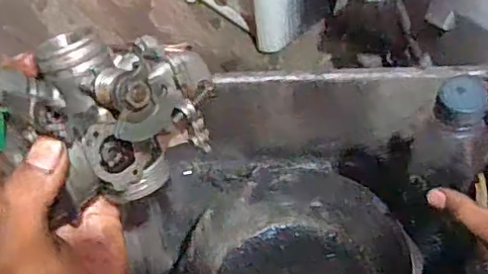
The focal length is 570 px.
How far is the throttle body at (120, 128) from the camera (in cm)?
28.9
